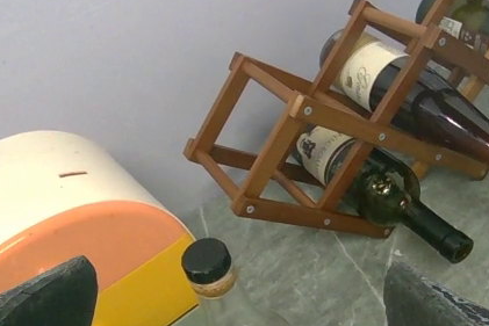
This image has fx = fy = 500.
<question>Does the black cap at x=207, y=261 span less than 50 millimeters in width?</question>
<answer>Yes.</answer>
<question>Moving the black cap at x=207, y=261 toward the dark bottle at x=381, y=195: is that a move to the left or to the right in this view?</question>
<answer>Right.</answer>
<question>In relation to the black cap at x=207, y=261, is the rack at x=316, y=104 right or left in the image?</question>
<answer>Right.</answer>
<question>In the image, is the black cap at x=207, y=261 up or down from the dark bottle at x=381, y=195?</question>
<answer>Down.</answer>
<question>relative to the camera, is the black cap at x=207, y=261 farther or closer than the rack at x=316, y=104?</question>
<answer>Closer.</answer>
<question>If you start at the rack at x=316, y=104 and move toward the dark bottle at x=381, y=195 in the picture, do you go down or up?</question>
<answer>Down.</answer>
